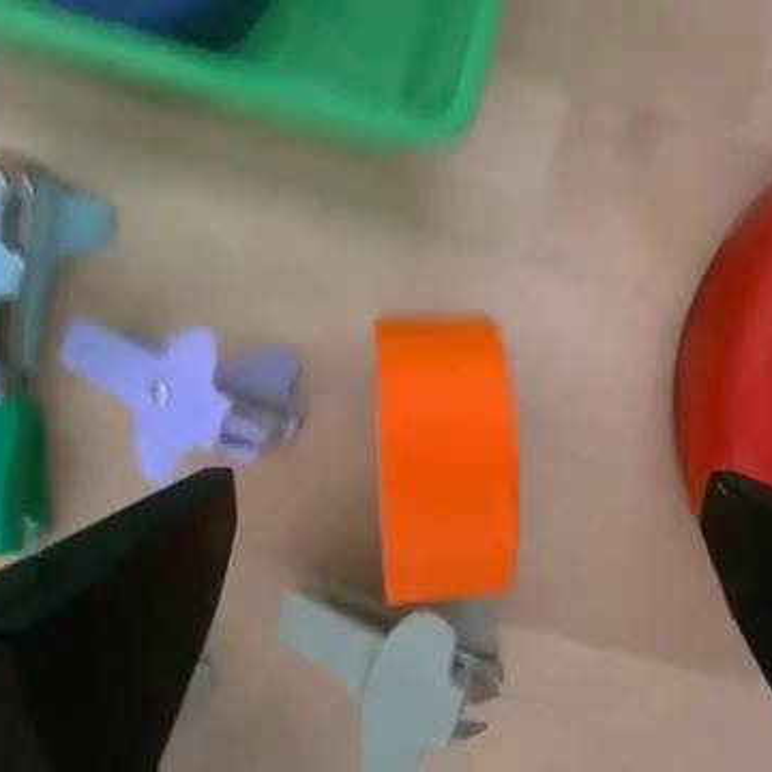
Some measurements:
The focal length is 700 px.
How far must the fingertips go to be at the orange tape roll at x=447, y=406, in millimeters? 23
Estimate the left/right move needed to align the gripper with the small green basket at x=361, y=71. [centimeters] 2.4 to the left
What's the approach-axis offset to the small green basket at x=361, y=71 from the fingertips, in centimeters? 10.0
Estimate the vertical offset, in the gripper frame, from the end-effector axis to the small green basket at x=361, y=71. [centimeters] 6.9 up
